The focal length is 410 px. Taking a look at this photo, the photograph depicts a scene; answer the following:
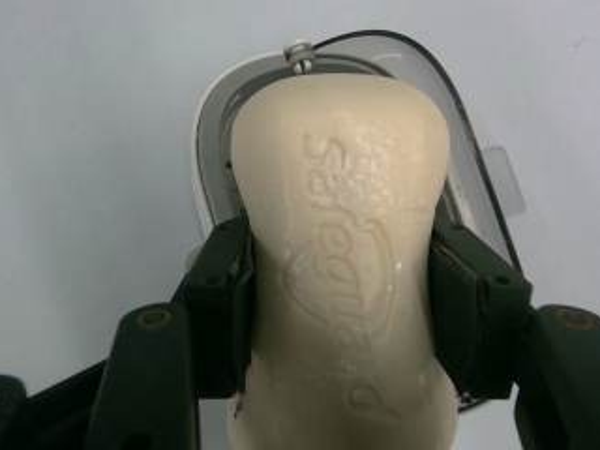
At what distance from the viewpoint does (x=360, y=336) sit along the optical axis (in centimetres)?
7.6

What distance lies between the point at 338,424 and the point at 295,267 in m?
0.03

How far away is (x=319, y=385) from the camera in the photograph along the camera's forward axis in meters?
0.08

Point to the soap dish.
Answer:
(212, 132)

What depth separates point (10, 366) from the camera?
163mm

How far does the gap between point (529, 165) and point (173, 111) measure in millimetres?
161

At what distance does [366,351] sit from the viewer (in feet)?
0.25

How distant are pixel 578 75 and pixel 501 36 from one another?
41 millimetres

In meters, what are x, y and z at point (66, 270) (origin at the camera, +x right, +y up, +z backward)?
(-0.096, -0.019, -0.168)

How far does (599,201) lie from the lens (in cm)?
18.3

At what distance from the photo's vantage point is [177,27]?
0.18m

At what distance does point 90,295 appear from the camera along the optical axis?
0.549 ft

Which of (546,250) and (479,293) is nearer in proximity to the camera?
(479,293)

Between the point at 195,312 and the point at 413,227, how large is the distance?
4.4 cm

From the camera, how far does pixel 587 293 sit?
0.585 feet

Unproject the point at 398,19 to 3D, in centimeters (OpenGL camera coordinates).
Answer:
(4.6, 9.5, -18.7)

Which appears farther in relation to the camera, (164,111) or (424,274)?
(164,111)

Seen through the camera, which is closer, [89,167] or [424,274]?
[424,274]
